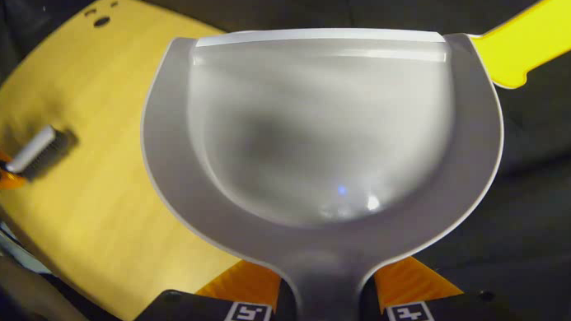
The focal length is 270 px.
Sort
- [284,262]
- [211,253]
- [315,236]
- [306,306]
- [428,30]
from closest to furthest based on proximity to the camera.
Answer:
1. [306,306]
2. [284,262]
3. [315,236]
4. [428,30]
5. [211,253]

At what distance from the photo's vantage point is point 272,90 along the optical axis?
168mm

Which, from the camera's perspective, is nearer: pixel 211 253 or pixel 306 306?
pixel 306 306

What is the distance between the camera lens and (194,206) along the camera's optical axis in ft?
0.448

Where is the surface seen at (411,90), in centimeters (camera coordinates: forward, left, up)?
(15.2, -8.2, 5.1)

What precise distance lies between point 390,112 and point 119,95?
561 millimetres

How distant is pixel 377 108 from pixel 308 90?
0.154ft

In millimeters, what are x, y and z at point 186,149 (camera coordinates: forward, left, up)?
(162, 64, 6)

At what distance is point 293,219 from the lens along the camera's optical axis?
0.516ft

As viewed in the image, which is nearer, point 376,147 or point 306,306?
point 306,306

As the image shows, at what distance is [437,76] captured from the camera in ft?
0.486

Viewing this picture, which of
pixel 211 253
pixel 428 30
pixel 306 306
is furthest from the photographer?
pixel 211 253

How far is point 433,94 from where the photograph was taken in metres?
0.149

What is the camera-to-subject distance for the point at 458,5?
21.7cm

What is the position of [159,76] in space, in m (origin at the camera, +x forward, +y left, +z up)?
(0.150, 0.085, 0.058)

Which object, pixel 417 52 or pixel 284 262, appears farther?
pixel 417 52

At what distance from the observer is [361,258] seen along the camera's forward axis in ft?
0.386

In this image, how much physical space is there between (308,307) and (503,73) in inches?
16.22

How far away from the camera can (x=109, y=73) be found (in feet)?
1.618

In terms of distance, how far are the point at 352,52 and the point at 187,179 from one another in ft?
0.454

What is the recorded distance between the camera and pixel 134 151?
454 mm

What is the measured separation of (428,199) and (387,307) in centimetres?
8.4

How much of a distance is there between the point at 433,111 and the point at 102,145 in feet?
1.808
